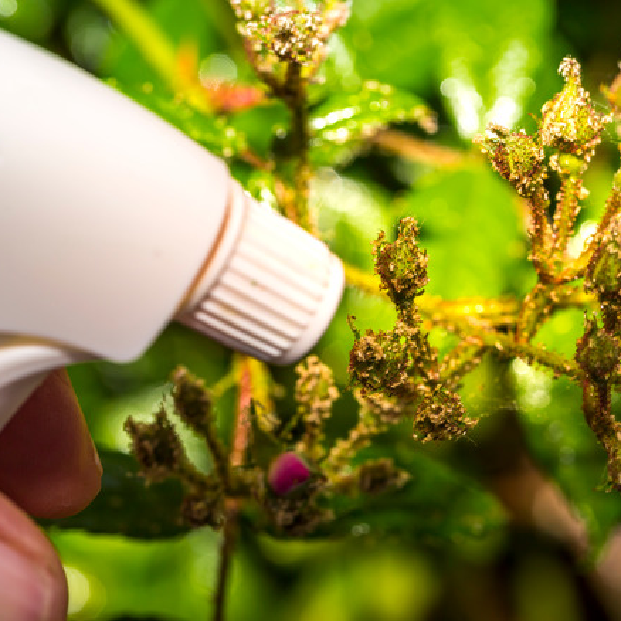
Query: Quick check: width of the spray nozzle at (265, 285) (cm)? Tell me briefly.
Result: From the image, the width of the spray nozzle at (265, 285) is estimated at 1.9 centimetres.
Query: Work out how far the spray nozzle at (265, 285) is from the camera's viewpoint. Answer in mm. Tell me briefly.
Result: Relative to the camera, the spray nozzle at (265, 285) sits at a depth of 138 millimetres.
